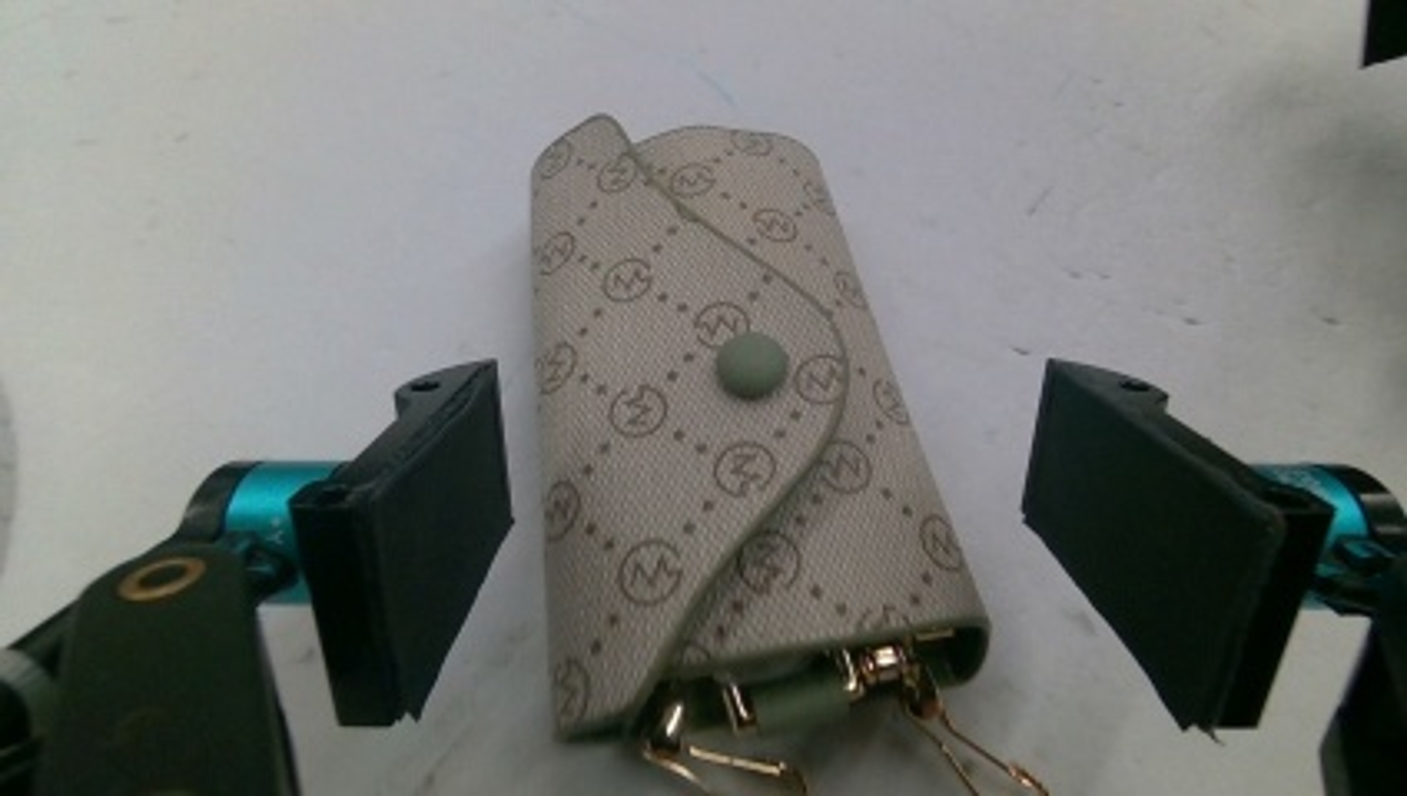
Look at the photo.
- Tell me the width of the grey monogram key pouch at (x=758, y=582) in the real world. (Unit: millimetres) Leave out the unit.
= 56
- distance from camera to the grey monogram key pouch at (x=758, y=582), in millimetres? Leave out the unit.
= 93
